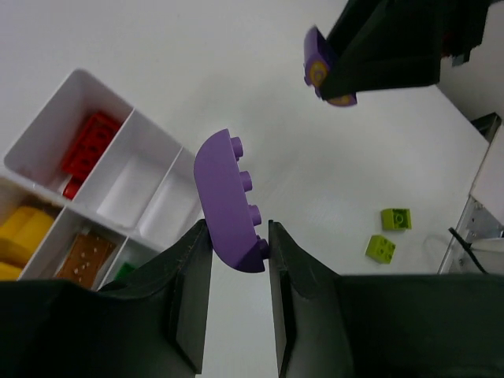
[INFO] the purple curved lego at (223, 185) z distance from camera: 0.127 meters
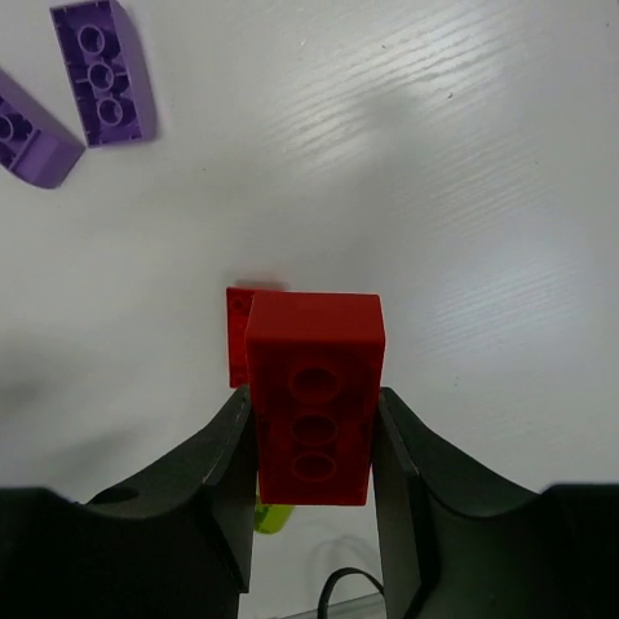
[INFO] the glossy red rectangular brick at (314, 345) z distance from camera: 0.116 meters
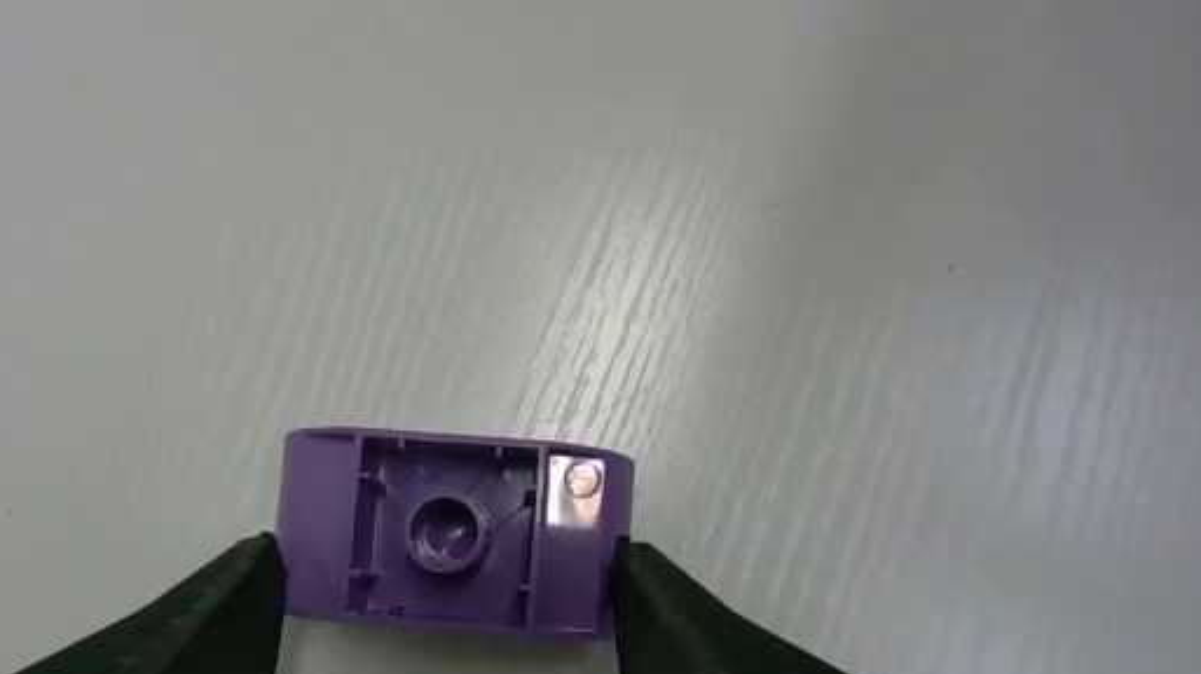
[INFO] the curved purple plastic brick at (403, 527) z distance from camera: 0.147 meters
